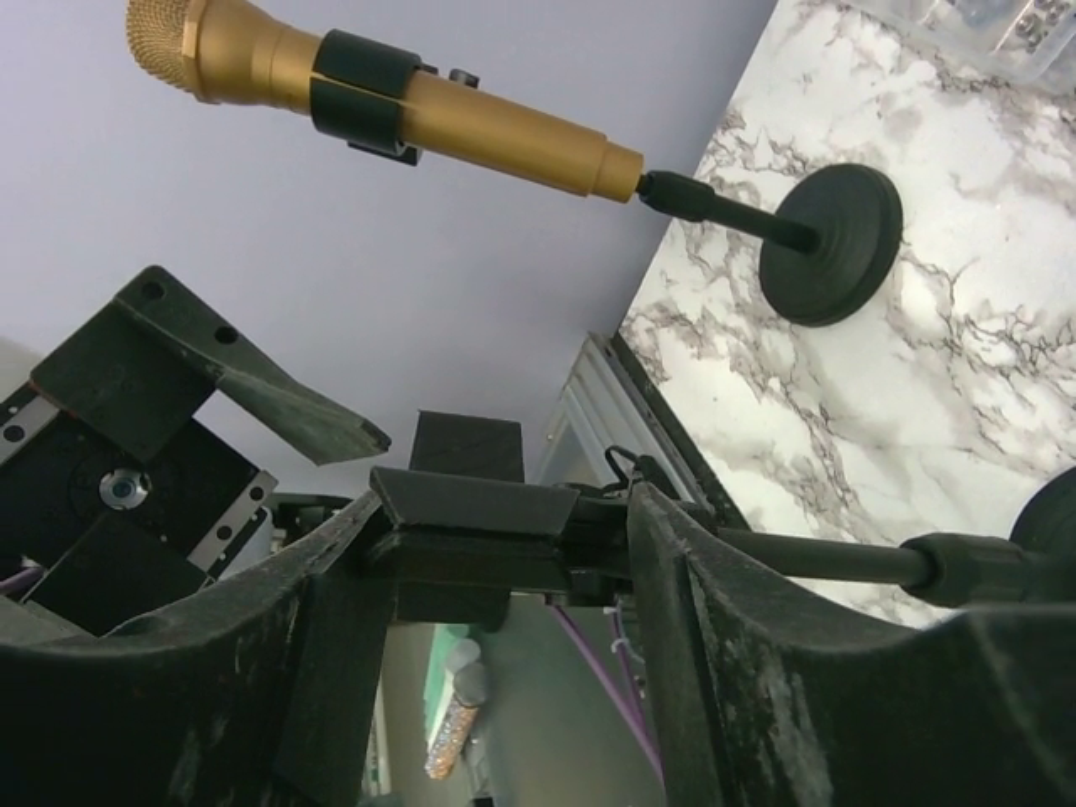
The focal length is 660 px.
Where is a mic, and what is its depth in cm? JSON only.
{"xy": [367, 93], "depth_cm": 28.4}
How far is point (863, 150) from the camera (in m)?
0.44
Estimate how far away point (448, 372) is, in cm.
73.7
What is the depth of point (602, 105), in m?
0.60
